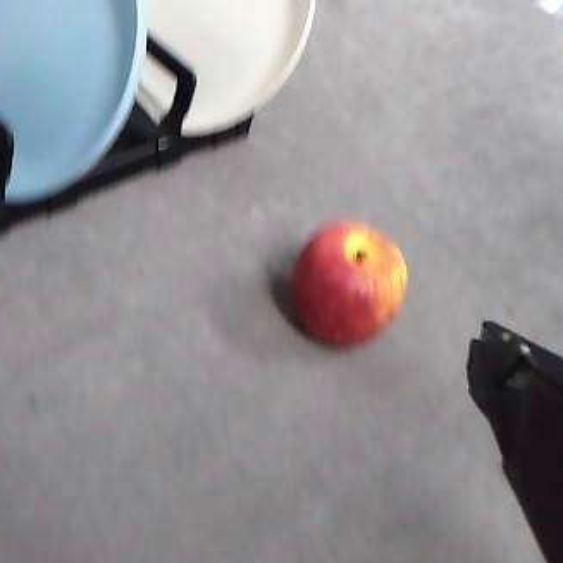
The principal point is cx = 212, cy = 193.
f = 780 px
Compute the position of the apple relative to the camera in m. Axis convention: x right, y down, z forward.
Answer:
[0.085, 0.047, 0.481]
